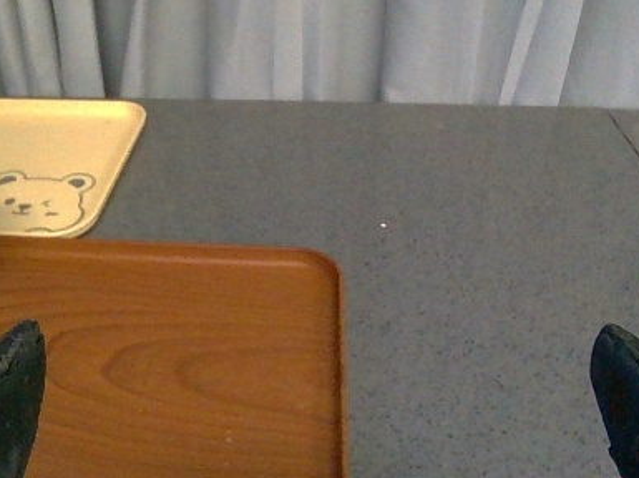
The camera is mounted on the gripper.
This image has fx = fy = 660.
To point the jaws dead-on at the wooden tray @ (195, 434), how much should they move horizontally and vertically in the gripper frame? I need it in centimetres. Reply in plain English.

Move 4.7 centimeters to the left and 22.8 centimeters down.

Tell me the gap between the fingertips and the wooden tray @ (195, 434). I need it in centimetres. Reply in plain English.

About 29.0 centimeters from the wooden tray @ (195, 434).

